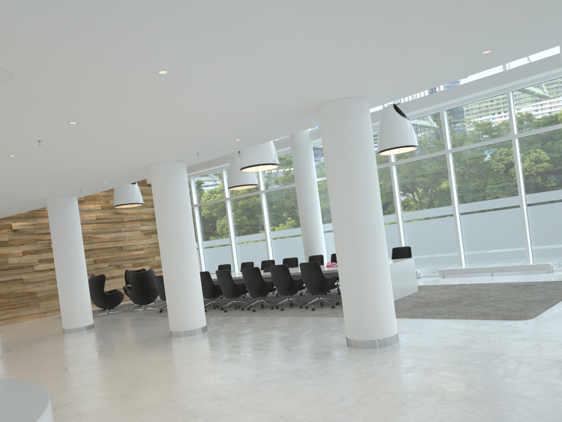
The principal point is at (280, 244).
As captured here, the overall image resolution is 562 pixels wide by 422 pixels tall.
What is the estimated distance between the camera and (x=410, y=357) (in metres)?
5.38

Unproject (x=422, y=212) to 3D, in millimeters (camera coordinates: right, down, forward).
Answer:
(3797, -851, 13025)

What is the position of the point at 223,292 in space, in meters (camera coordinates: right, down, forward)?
(-1.31, 1.08, 11.12)

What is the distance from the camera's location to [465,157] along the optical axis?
39.9 feet

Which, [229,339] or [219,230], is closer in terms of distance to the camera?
[229,339]

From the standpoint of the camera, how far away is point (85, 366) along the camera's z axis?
23.4 ft

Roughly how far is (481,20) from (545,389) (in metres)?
3.11

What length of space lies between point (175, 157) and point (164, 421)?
16.9 feet

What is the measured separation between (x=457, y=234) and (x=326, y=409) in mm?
9297

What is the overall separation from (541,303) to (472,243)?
4956 millimetres

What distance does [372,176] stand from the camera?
19.9 ft

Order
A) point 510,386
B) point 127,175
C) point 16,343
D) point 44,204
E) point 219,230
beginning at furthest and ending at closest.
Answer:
point 219,230, point 44,204, point 16,343, point 127,175, point 510,386

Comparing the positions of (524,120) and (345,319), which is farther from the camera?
(524,120)

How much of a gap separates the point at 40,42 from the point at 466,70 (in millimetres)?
4352

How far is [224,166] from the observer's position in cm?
1711

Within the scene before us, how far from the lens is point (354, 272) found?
6038mm

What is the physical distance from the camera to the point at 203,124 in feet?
21.0

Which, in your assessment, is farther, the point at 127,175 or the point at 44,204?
the point at 44,204

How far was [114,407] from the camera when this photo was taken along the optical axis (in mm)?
4927

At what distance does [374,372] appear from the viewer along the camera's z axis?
16.4ft

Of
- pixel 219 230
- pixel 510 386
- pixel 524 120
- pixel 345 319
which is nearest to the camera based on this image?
pixel 510 386

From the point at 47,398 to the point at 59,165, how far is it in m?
6.79

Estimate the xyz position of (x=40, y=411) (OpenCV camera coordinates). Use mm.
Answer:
(-810, 561, 1637)
